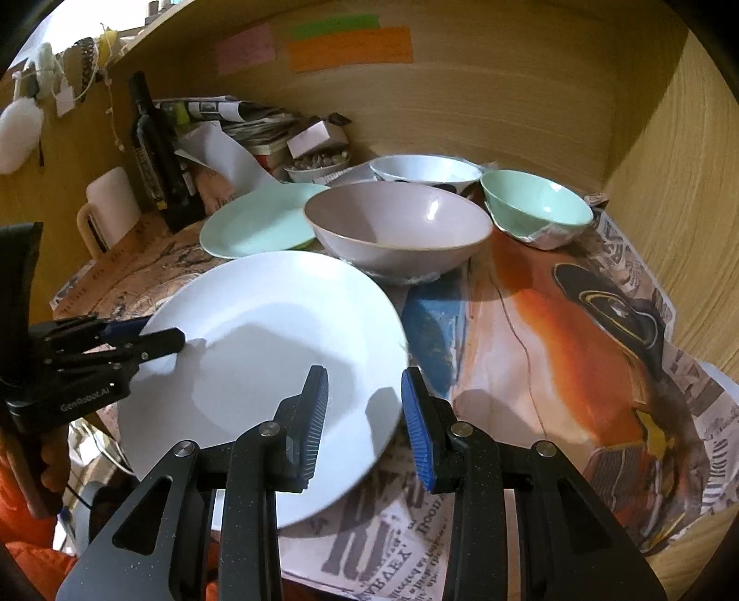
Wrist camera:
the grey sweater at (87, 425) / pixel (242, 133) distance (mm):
not in frame
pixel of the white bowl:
(425, 169)
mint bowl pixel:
(536, 208)
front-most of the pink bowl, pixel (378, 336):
pixel (378, 336)
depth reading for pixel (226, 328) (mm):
183
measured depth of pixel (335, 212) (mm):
263
